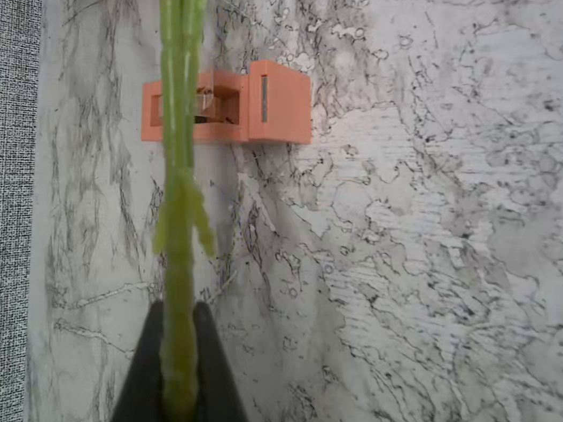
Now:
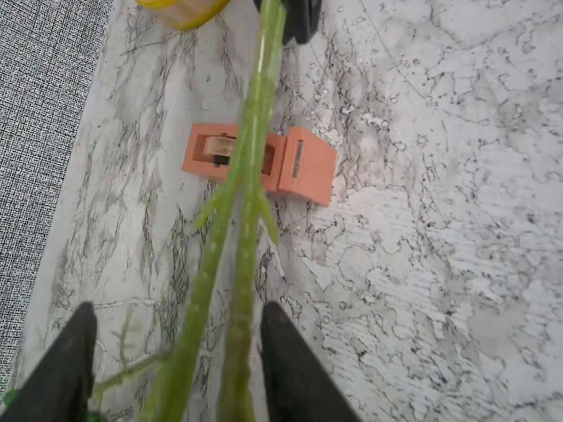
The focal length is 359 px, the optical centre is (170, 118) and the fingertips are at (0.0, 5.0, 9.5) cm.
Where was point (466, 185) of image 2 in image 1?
[465, 83]
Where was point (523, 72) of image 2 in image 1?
out of view
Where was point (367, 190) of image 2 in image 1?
[351, 114]
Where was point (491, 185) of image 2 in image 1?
[494, 76]
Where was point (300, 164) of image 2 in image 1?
[268, 104]
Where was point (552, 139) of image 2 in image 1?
out of view
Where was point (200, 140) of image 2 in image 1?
[154, 101]
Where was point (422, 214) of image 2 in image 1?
[418, 129]
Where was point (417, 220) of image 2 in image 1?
[414, 137]
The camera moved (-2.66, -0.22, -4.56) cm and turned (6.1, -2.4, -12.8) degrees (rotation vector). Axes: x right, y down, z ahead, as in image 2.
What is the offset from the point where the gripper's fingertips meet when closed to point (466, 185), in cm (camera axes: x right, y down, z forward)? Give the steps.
Match in image 1: (465, 83)
Lens distortion: small
With the camera's turn undone = (465, 83) rotated by (-6.1, 2.4, 12.8) degrees = (489, 191)
Shift in x = 489 - 466 = 23 px
Pixels from centre = 489 - 170 = 319 px
Depth = (focal length * move right - pixels from centre * move ahead) / shift = (359 * (-2.66) - 319 * (-4.56)) / 23 = (-954.94 - (-1454.64)) / 23 = 499.7 / 23 = 21.7 cm
Right of the camera: about 17.9 cm
Down from the camera: about 3.8 cm
Offset = (right, down, depth) - fingertips = (17.9, 3.8, 21.7) - (0.0, 5.0, 9.5) = (17.9, -1.2, 12.2) cm
If I closed now, would that point be between the fingertips? no
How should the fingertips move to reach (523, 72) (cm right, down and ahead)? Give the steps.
Match in image 1: out of view, so can't triangulate
Depth by eye: about 21.7 cm
Right of the camera: about 21.4 cm
Down from the camera: about -2.6 cm
Offset = (right, down, depth) - fingertips = (21.4, -2.6, 21.7) - (0.0, 5.0, 9.5) = (21.4, -7.6, 12.2) cm
If I closed now, would that point be between the fingertips? no
